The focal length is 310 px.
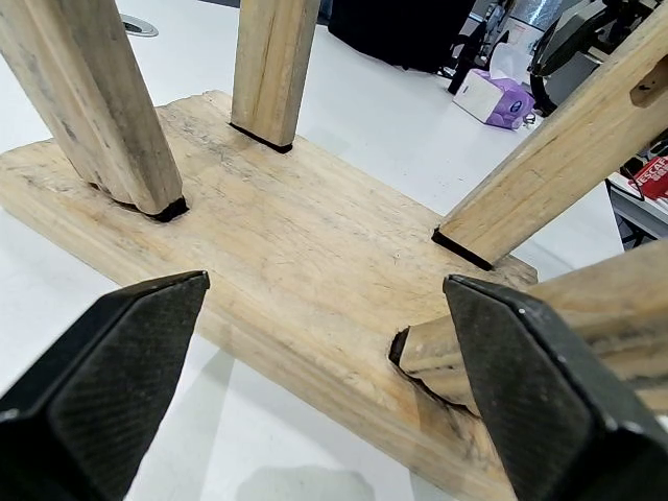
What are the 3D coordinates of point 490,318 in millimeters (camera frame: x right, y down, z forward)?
(36, 12, 72)

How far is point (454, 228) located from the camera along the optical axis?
193 mm

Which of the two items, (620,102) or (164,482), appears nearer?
(164,482)

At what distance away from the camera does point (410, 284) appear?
0.161m

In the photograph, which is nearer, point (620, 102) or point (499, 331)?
point (499, 331)

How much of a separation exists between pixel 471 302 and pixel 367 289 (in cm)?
6.7

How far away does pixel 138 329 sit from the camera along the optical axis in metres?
0.066

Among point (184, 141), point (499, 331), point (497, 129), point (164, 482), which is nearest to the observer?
point (499, 331)

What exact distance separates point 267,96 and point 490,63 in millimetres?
591

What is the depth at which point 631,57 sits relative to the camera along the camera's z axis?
0.127 meters

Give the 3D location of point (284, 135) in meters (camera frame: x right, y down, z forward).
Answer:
(-0.033, -0.086, 0.208)

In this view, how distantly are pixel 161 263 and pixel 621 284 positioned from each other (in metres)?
0.142

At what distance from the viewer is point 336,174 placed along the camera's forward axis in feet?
0.714

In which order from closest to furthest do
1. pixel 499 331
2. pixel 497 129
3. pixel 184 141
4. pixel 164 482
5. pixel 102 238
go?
pixel 499 331 < pixel 164 482 < pixel 102 238 < pixel 184 141 < pixel 497 129

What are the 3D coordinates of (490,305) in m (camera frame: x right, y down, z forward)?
(0.036, 0.009, 0.073)

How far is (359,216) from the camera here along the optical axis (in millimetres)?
190

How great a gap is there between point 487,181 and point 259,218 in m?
0.131

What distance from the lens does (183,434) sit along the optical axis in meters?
0.105

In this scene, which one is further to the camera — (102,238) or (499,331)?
(102,238)

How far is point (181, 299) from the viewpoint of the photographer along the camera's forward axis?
8.5 cm

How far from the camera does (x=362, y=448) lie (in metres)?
0.123

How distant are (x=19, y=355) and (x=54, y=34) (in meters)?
0.099

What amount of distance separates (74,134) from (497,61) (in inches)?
26.70
